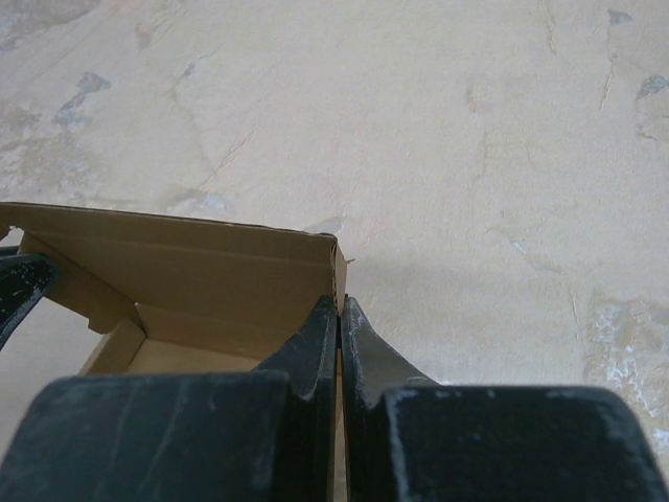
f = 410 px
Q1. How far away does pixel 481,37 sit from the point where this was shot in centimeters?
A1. About 31.0 cm from the camera.

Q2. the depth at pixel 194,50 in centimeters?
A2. 33.8 cm from the camera.

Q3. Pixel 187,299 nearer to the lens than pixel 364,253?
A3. Yes

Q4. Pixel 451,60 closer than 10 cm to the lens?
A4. No

